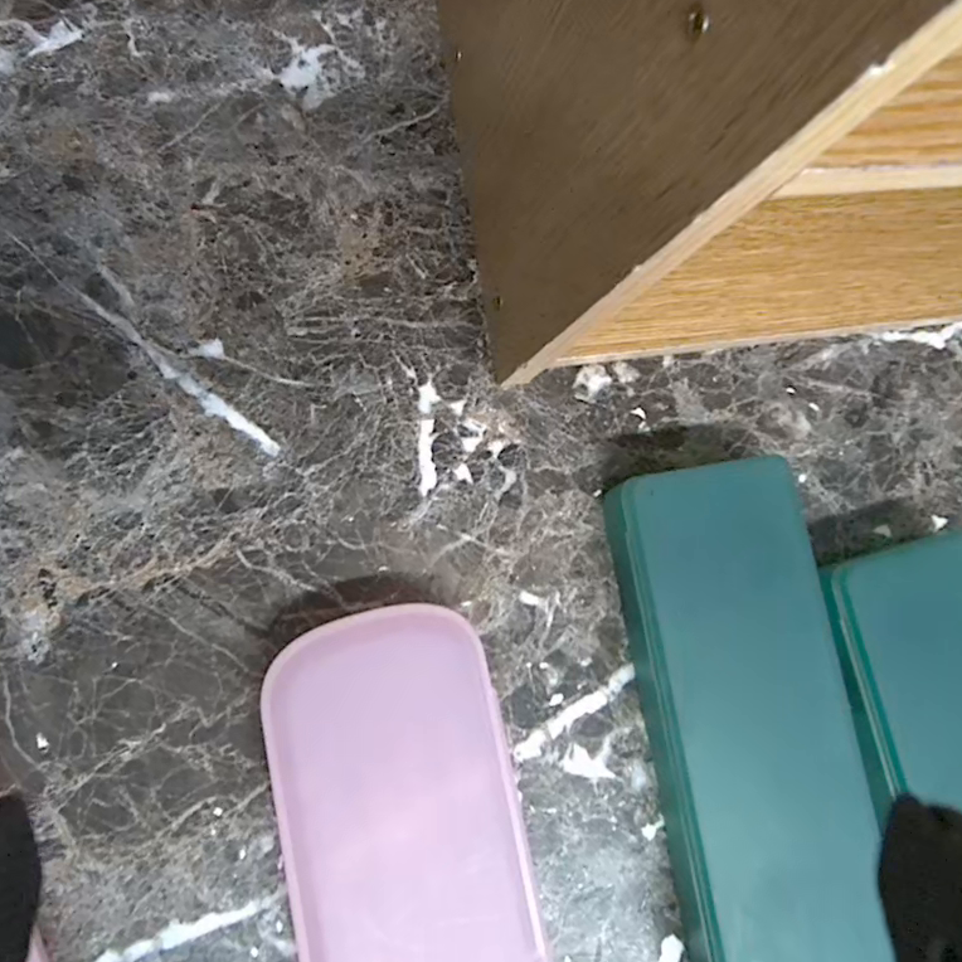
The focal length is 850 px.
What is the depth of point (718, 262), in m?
0.338
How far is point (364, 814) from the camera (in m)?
0.258
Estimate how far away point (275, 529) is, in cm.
29.1
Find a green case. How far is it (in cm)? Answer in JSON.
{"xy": [767, 801], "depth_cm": 28.3}
